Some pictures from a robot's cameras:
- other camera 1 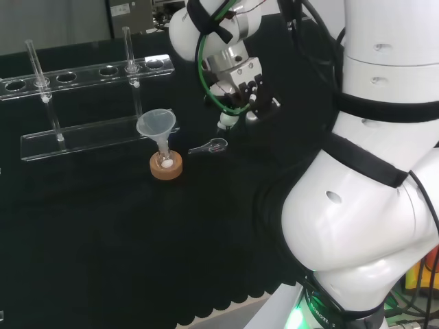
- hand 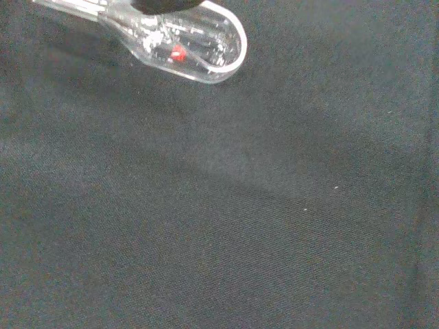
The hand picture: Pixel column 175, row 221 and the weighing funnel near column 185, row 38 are ninety millimetres apart.
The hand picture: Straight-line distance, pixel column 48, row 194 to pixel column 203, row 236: seventy millimetres.
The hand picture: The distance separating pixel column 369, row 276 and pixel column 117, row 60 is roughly one hundred fifty-nine millimetres.
